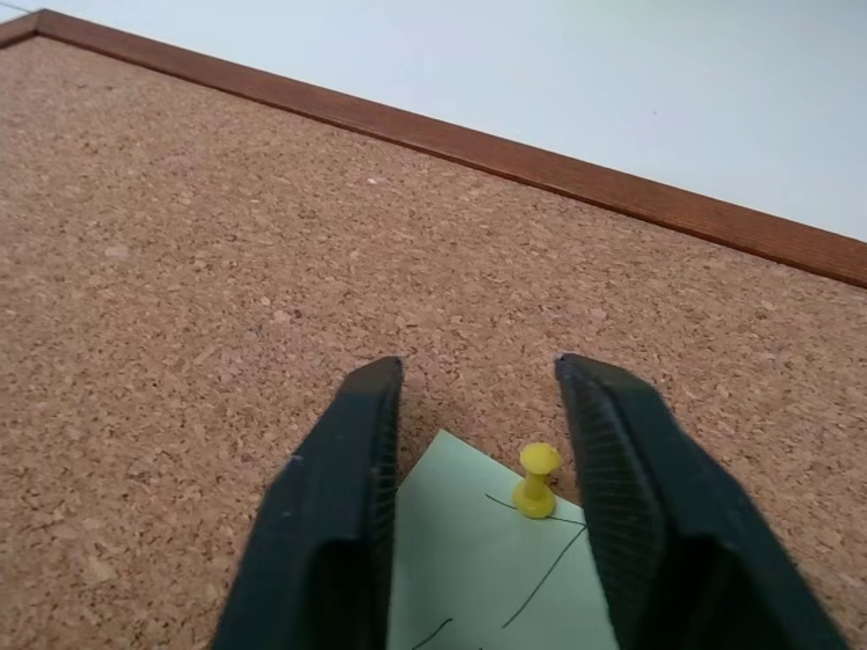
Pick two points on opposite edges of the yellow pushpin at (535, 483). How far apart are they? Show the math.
Physical size ~ 1.4 cm
Endpoints: (531, 517), (540, 442)
Size in the image = sqrt((540 - 531)**2 + (517 - 442)**2) = 76 px
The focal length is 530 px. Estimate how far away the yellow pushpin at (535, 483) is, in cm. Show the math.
Depth = focal length * physical size / size in the image = 530 * 1.4 / 76 = 9.8 cm
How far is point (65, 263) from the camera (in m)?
0.138
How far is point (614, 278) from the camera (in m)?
0.136
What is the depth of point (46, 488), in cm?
9.9
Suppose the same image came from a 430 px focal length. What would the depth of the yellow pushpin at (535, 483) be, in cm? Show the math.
Depth = focal length * physical size / size in the image = 430 * 1.4 / 76 = 7.9 cm
